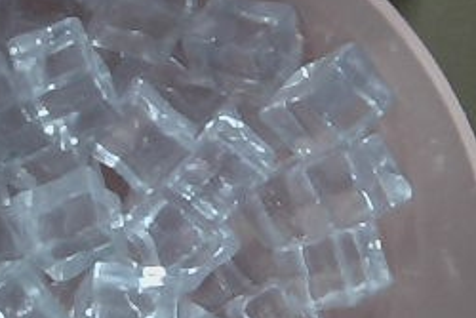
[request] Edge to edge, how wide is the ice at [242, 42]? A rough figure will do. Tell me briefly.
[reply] The width of the ice at [242, 42] is 3 cm.
